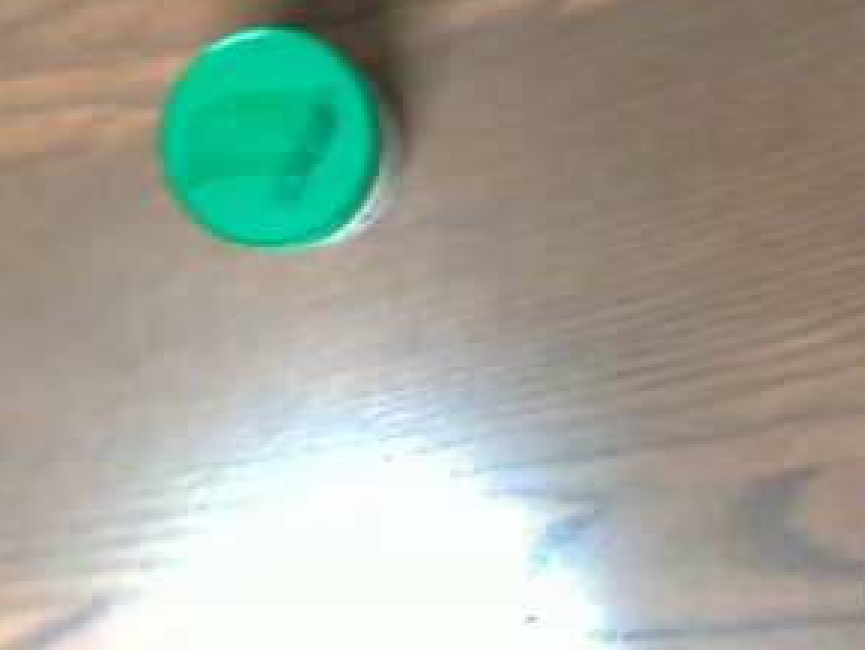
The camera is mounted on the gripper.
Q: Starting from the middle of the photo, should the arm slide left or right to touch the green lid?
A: left
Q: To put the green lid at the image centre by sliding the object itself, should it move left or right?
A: right
